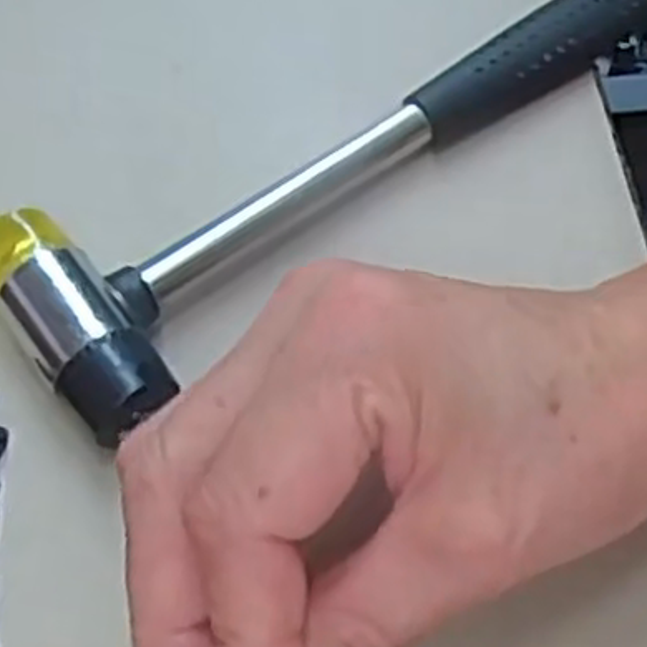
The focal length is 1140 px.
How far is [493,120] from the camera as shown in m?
0.32

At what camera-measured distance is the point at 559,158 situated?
321 millimetres

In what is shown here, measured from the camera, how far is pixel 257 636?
0.665 feet

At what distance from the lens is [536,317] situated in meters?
0.22

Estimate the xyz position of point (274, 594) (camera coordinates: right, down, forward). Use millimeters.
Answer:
(-8, 46, 202)

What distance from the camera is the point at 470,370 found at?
20.6 centimetres

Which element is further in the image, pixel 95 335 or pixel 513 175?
pixel 513 175

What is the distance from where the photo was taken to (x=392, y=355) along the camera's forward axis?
0.20 meters

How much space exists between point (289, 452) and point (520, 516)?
0.04 metres

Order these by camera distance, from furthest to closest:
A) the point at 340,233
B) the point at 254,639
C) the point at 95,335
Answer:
the point at 340,233
the point at 95,335
the point at 254,639

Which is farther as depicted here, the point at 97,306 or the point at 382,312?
the point at 97,306

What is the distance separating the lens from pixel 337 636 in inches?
8.52

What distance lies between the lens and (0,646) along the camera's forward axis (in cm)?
25.8

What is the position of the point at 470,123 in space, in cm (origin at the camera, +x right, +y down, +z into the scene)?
(4.2, -5.7, 32.2)

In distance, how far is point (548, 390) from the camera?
8.28 inches

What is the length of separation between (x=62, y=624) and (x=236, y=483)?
83mm

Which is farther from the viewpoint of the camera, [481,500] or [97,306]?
[97,306]

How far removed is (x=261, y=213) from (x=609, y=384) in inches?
4.37

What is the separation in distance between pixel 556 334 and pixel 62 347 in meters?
0.12

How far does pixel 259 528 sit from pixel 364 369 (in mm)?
32

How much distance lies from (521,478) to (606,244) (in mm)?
121

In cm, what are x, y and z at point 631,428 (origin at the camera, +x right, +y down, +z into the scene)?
(5.8, 2.0, 21.6)

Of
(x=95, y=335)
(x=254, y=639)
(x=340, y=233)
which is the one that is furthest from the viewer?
(x=340, y=233)
